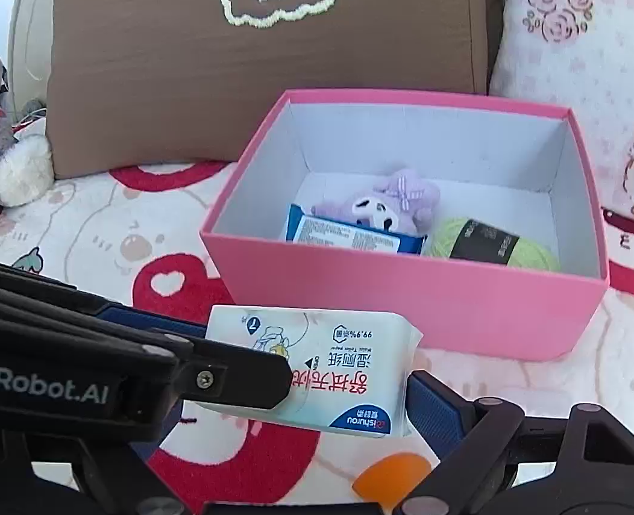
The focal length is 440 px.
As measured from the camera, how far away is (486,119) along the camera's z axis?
0.380 meters

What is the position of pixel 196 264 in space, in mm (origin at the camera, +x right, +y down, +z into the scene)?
(-119, 6, 435)

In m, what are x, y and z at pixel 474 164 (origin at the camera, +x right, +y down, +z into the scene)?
(0.158, -0.093, 0.424)

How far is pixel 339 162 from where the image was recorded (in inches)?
18.71

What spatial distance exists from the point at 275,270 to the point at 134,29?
385mm

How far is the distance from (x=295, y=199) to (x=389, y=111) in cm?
13.6

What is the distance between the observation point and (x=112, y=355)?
68mm

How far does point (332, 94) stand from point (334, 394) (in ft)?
1.138

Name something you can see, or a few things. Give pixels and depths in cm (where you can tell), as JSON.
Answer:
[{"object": "brown pillow", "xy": [266, 42], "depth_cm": 41.7}, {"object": "pink box", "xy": [405, 307]}, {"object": "white wet-wipe pack", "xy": [320, 367], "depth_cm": 12.8}]

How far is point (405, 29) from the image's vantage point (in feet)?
1.214

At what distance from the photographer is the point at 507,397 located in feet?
0.958

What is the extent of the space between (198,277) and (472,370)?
0.262 m

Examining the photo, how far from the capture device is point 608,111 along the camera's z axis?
1.100ft

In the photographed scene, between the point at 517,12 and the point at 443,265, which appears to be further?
the point at 517,12

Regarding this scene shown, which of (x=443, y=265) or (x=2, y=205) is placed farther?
(x=2, y=205)

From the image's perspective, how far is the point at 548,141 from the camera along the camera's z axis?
1.225 ft

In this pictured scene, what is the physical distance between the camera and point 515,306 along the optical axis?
0.871 feet

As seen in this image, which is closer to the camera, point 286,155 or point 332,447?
point 332,447
